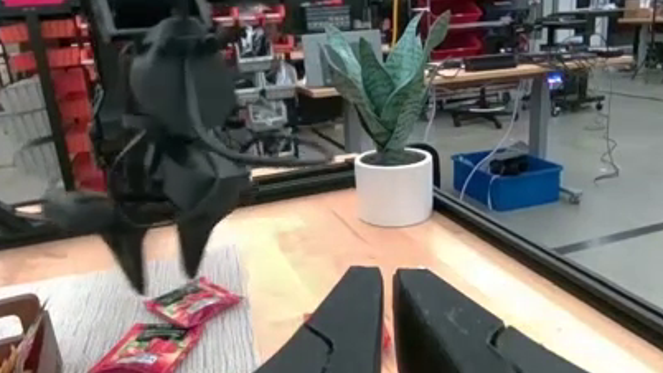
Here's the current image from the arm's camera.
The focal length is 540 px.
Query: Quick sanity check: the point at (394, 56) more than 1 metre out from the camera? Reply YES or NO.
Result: NO
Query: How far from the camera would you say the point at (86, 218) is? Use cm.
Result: approximately 38.9 centimetres
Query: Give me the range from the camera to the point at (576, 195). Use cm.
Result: approximately 309.8 centimetres
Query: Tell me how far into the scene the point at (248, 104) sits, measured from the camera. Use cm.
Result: approximately 257.4 centimetres
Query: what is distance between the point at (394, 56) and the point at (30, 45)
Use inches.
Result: approximately 106.1 inches
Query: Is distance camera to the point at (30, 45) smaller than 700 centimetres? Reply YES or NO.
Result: YES
